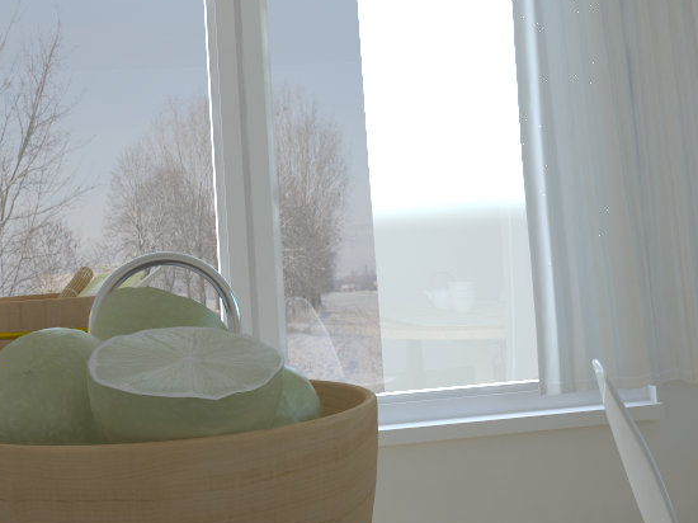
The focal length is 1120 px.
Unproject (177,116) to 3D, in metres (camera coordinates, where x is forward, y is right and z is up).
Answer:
(3.71, -0.58, 0.48)

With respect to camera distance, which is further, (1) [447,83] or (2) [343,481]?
(1) [447,83]

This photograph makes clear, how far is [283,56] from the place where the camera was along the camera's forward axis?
3.79 m

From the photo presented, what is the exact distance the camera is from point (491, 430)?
3.81 meters

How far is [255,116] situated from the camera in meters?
3.74

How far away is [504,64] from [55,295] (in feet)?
6.78

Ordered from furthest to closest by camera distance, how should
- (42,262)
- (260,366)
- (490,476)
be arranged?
(490,476)
(42,262)
(260,366)

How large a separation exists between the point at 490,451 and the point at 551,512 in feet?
0.96

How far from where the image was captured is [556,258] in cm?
382

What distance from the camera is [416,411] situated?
12.7 ft

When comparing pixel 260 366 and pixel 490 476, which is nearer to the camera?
pixel 260 366

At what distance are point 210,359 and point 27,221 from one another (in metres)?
3.27

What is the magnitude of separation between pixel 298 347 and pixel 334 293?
0.70 feet

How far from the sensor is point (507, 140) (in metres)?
3.97

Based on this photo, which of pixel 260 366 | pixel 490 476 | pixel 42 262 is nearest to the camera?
pixel 260 366

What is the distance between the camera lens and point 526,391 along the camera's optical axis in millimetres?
3958

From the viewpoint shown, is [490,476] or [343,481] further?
[490,476]

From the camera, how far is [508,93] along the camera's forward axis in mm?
3975

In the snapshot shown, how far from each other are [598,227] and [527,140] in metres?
0.38

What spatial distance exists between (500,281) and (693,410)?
80 centimetres

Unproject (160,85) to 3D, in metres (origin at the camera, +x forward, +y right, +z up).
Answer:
(3.70, -0.63, 0.59)

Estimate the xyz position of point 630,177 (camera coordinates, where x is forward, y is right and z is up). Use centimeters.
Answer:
(386, 95, 29)

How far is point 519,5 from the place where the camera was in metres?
3.86
